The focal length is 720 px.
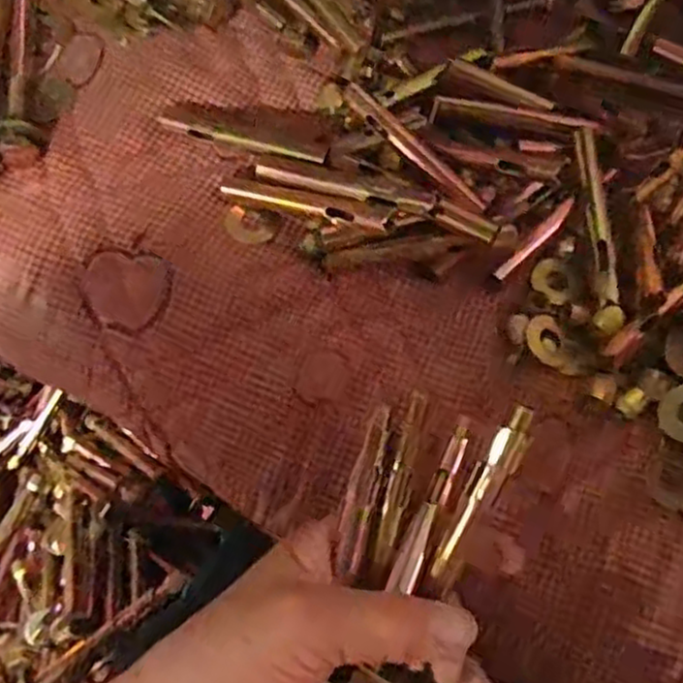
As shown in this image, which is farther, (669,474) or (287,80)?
(287,80)

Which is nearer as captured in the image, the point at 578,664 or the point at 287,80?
the point at 578,664

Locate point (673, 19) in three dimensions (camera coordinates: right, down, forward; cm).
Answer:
(17.7, -17.2, 37.3)

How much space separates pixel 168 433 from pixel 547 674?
183 millimetres

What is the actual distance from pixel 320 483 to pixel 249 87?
0.649 ft

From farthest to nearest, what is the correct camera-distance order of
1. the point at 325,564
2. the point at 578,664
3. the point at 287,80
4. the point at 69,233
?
the point at 287,80 > the point at 69,233 > the point at 578,664 > the point at 325,564

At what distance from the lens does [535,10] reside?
0.375m

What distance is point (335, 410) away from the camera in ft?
1.029

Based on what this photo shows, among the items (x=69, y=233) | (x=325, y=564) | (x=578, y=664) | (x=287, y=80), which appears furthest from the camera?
(x=287, y=80)

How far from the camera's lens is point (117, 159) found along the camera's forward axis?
0.334m

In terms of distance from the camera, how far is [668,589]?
0.288 m

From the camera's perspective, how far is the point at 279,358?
1.032ft

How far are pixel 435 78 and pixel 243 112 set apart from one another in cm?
9.6

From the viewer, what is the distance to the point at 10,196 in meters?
0.326

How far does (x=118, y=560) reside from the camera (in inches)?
20.22

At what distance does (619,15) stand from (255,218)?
0.218 metres

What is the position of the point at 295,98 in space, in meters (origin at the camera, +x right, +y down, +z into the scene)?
(-0.023, -0.124, 0.360)

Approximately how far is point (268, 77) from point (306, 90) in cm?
2.0

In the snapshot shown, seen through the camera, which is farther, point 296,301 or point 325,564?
point 296,301

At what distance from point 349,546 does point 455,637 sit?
1.85 inches

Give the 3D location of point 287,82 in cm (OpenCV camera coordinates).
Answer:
(-2.8, -13.3, 36.2)

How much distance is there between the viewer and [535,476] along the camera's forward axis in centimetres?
30.2

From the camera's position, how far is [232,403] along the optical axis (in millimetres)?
315
